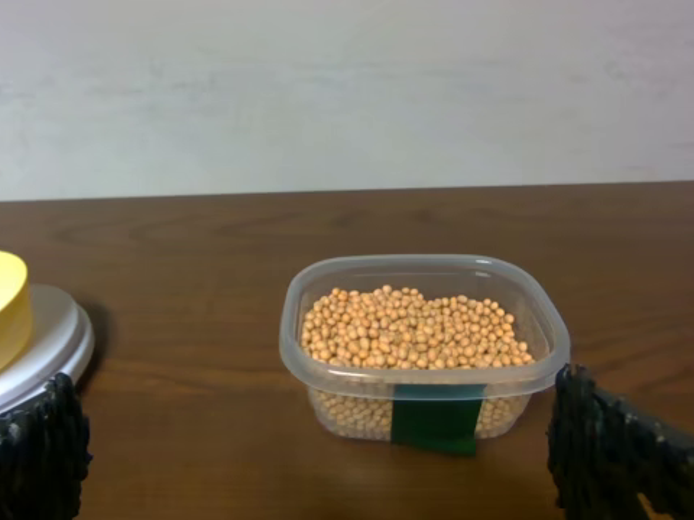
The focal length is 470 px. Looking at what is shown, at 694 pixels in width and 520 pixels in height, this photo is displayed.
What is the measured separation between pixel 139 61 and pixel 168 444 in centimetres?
44.1

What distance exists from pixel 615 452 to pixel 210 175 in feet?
1.92

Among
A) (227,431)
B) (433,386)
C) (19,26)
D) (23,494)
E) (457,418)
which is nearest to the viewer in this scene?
(23,494)

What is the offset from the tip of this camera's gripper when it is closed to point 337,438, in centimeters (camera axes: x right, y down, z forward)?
(0.2, 7.5, 19.3)

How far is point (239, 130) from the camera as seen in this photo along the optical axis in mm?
570

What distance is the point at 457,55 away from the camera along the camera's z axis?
53.1 centimetres

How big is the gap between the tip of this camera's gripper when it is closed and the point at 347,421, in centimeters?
18.7

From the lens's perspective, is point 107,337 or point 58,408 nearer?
point 58,408

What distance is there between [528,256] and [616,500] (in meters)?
0.41

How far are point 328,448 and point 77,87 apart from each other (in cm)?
51.6

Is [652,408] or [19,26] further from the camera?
[19,26]

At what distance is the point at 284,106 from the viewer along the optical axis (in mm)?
556

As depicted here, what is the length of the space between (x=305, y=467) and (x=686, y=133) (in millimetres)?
587

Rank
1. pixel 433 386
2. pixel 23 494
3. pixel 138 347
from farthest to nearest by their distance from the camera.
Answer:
pixel 138 347 > pixel 433 386 > pixel 23 494

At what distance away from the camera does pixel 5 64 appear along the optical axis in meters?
0.52

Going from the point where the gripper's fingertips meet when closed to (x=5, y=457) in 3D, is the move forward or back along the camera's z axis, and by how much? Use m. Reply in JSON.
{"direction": "back", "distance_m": 0.026}

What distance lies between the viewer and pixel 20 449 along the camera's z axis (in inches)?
2.85

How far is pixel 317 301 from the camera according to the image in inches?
12.19

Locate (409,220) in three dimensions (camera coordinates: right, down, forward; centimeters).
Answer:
(6.9, -4.5, 53.4)

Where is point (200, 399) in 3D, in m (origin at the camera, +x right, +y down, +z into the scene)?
(-0.101, 0.096, 0.316)

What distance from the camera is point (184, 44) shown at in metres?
0.52

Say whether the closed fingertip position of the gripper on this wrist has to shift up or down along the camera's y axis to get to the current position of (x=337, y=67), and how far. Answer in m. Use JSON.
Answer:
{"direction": "up", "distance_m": 0.255}

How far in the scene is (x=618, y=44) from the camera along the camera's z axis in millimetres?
527

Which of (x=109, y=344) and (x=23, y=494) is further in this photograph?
(x=109, y=344)

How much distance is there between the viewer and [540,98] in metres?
0.56

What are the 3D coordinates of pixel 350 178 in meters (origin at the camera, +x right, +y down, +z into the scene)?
(0.003, -0.105, 0.605)
